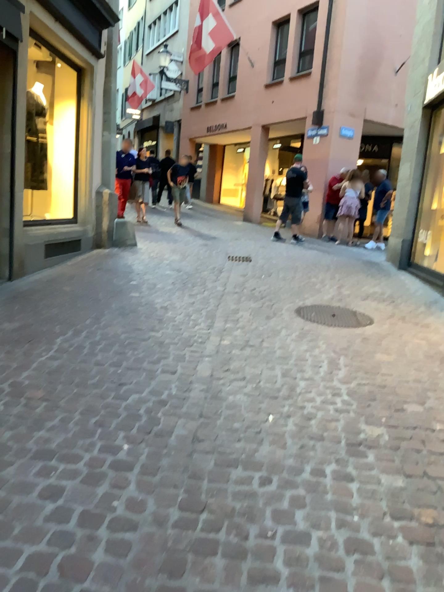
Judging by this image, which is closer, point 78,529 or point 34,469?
point 78,529

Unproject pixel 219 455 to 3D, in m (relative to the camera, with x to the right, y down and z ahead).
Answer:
(-0.01, 0.75, 2.21)

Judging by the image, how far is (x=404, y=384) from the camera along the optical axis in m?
3.16

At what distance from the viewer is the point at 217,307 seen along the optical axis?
4.61 meters

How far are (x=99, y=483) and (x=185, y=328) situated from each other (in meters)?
2.08

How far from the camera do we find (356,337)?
409cm

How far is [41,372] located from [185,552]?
5.30ft

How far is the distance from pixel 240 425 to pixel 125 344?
4.22 ft

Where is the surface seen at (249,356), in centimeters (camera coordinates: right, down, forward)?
(20, 47, 349)

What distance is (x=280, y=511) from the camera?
1873mm

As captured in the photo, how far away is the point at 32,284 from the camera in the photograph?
15.7ft

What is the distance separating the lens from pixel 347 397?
290cm

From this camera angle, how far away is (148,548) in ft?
5.38

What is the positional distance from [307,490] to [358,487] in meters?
0.22

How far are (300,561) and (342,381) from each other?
162cm

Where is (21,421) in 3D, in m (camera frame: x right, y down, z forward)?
(-0.95, 0.62, 2.33)

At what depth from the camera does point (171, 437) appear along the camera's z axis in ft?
7.68

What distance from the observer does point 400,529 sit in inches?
71.9

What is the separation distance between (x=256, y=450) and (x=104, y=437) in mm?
710
